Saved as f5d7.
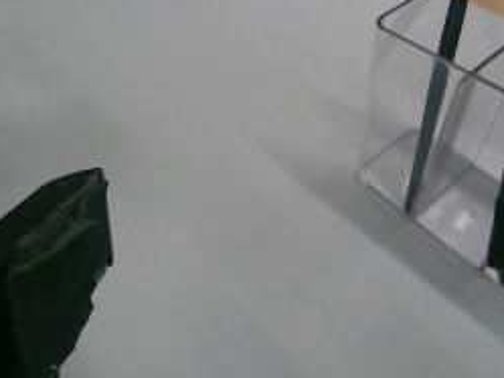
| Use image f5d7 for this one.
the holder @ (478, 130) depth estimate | 16.5cm |
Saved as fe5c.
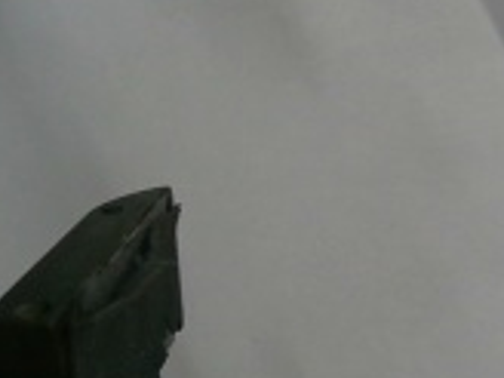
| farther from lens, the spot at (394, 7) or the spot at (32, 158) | the spot at (394, 7) |
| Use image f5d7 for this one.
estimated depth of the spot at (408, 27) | 19.0cm |
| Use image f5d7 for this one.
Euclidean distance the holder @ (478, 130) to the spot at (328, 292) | 10.1cm |
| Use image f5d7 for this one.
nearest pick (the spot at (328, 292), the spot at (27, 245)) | the spot at (27, 245) |
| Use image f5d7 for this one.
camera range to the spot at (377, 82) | 19.6cm |
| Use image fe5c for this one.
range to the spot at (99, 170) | 18.6cm |
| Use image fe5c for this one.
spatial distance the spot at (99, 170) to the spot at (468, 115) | 13.7cm |
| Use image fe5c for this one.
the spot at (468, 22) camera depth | 26.2cm |
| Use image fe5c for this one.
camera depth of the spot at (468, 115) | 24.4cm |
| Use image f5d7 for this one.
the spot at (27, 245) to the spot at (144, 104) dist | 25.3cm |
